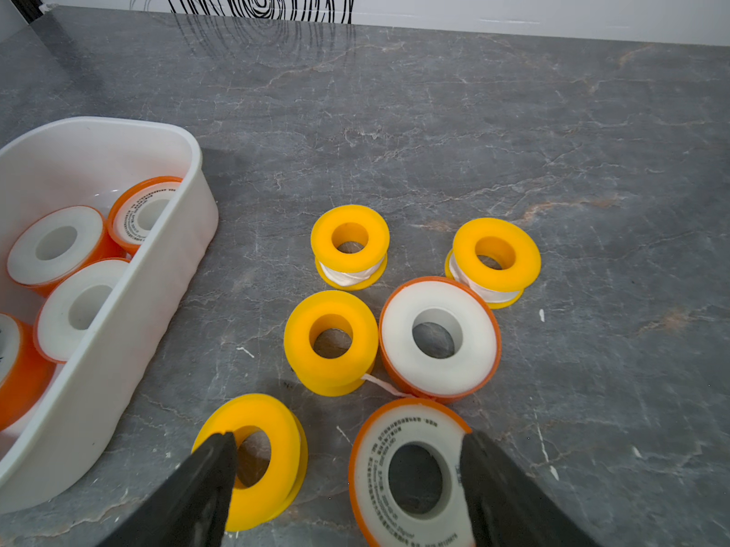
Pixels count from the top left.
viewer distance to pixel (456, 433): 163 mm
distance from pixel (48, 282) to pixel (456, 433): 278 mm
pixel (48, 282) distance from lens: 199 mm
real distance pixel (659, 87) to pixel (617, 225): 209 mm
